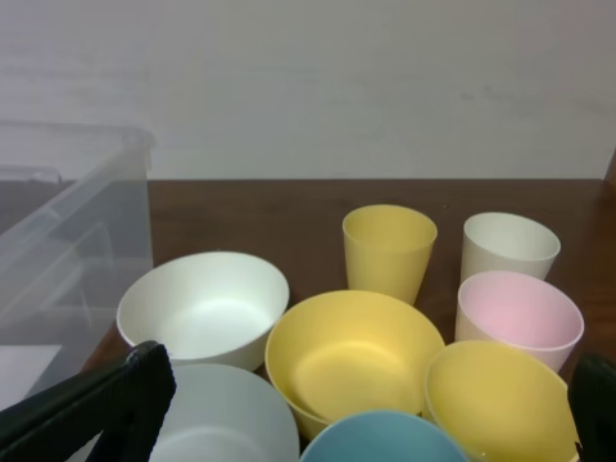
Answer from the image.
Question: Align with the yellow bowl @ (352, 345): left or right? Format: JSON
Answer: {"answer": "left"}

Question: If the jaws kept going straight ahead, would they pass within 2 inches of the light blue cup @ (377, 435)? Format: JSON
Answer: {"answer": false}

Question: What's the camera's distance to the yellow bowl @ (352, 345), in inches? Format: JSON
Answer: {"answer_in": 13.1}

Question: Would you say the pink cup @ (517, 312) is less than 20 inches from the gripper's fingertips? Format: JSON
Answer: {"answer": true}

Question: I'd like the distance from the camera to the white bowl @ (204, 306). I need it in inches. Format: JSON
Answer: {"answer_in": 14.0}

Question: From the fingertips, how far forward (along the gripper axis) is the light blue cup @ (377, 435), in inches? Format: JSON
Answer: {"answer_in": 2.5}

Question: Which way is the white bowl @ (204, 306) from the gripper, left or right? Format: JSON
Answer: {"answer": "left"}

